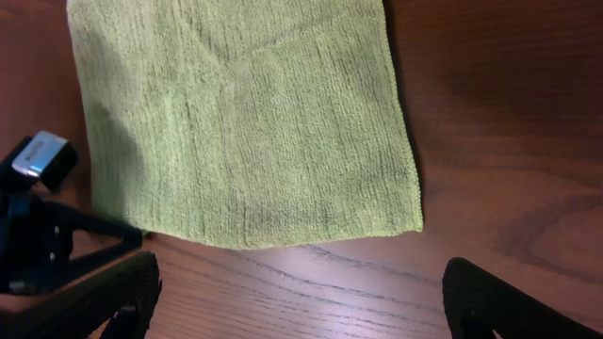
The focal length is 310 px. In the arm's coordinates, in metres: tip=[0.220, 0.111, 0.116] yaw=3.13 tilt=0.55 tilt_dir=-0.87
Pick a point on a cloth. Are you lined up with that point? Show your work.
Cloth: at (252, 154)
Going straight down, the gripper lands at: (367, 216)
Error right in the image ≈ -0.091 m
Error up in the image ≈ 0.042 m
Image right, in the arm's axes = (cos(yaw), sin(yaw)) = (cos(3.13), sin(3.13)) = (-1.000, 0.012)
Image up, in the arm's axes = (-sin(yaw), cos(yaw)) = (-0.012, -1.000)
Move = error right × image right + error up × image up = -0.091 × (-1.000, 0.012) + 0.042 × (-0.012, -1.000) = (0.090, -0.043) m
Target = tip + move = (0.220, 0.111) + (0.090, -0.043) = (0.310, 0.068) m
Distance to move = √(0.090² + (-0.043)²) = 0.100 m
Lined up (within 0.02 m)? 0.100 ≥ 0.02, so no
